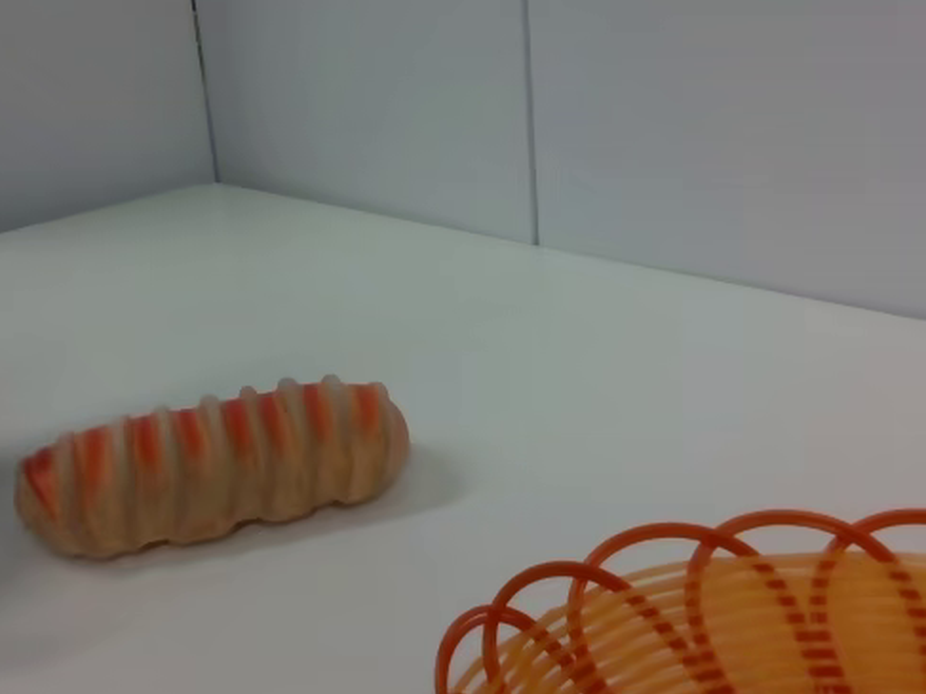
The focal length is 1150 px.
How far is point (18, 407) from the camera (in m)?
0.565
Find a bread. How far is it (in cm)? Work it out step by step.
Pixel: (215, 462)
Opposite edges: (17, 514), (404, 424)
Size in pixels = √((404 − 17)² + (514 − 424)²) = 397 px
Physical size ≈ 14.7 cm
Depth = focal length × physical size ÷ size in pixels = 1150 × 14.7 ÷ 397 = 42.6 cm
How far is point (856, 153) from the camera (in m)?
0.547
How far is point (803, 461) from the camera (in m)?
0.427
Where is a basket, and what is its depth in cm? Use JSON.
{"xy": [772, 620], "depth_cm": 29.0}
